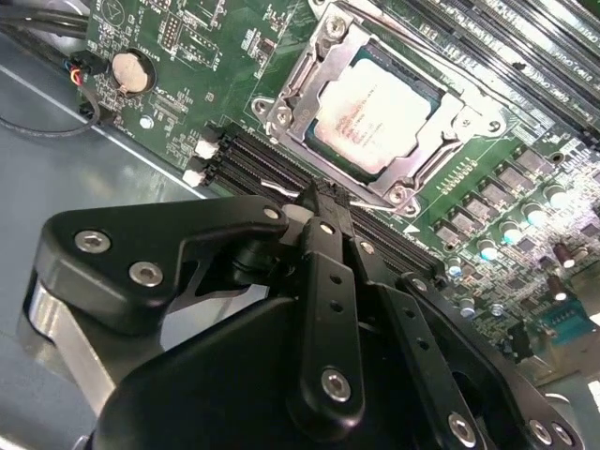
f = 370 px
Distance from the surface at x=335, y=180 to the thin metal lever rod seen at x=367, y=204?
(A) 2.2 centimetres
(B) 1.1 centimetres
A
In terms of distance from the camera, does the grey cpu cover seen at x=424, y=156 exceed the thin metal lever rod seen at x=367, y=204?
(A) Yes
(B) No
B
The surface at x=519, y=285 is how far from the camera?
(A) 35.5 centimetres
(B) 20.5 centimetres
B
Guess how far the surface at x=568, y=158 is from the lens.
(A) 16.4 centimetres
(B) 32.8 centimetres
A
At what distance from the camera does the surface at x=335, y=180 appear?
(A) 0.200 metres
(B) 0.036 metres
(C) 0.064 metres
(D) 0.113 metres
A
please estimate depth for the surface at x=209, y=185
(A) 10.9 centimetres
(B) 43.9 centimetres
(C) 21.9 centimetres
C
